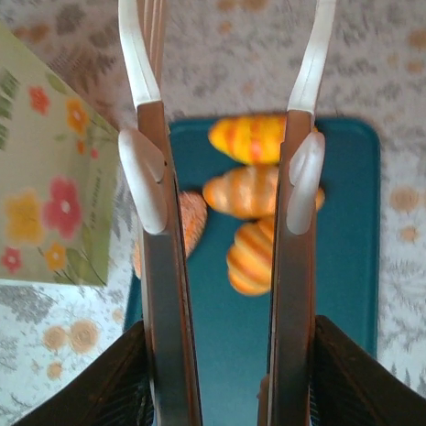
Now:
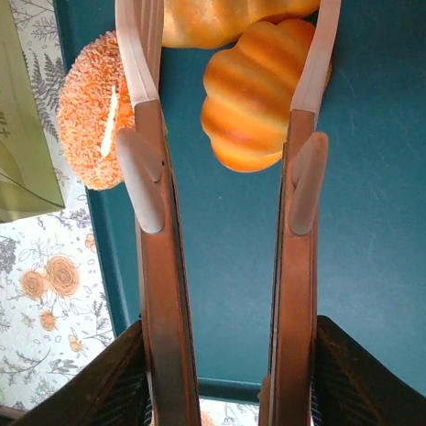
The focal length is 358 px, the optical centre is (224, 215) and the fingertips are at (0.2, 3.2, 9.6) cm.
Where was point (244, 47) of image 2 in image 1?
[262, 227]
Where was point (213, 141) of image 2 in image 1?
[230, 270]
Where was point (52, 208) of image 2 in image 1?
[99, 283]
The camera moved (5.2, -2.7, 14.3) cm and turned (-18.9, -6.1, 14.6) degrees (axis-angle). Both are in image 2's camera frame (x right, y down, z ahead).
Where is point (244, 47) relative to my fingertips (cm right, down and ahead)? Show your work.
Same point in image 1: (262, 227)
Lens distortion: small
Without the rotation = (262, 227) rotated by (18.9, 6.1, -14.6) degrees = (290, 90)
Shift in x = 290 - 244 = 46 px
Pixels from centre = 290 - 224 = 66 px
Depth = (focal length × move right - pixels from centre × move ahead) / shift = (358 × 5.2 - 66 × 14.3) / 46 = (1861.6 - 943.8) / 46 = 917.8 / 46 = 20.0 cm
Right of the camera ≈ 1.1 cm
Down from the camera ≈ -9.5 cm
From the fingertips = (right, down, depth) - fingertips = (1.1, -9.5, 20.0) - (0.2, 3.2, 9.6) = (0.9, -12.7, 10.4) cm
If I closed now, would that point be between the fingertips? no
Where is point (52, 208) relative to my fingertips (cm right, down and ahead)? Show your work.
Same point in image 1: (99, 283)
Lens distortion: small
Without the rotation = (99, 283) rotated by (18.9, 6.1, -14.6) degrees = (148, 188)
Shift in x = 148 - 52 = 96 px
Pixels from centre = 148 - 224 = -76 px
Depth = (focal length × move right - pixels from centre × move ahead) / shift = (358 × 5.2 - (-76) × 14.3) / 96 = (1861.6 - (-1086.8)) / 96 = 2948.4 / 96 = 30.7 cm
Right of the camera = (x - centre x) × depth / focal length = (52 - 224) × 30.7 / 358 = -14.7 cm
Down from the camera = (y - centre y) × depth / focal length = (208 - 215) × 30.7 / 358 = -0.6 cm
From the fingertips = (right, down, depth) - fingertips = (-14.7, -0.6, 30.7) - (0.2, 3.2, 9.6) = (-14.9, -3.8, 21.1) cm
If I closed now, would that point be between the fingertips? no
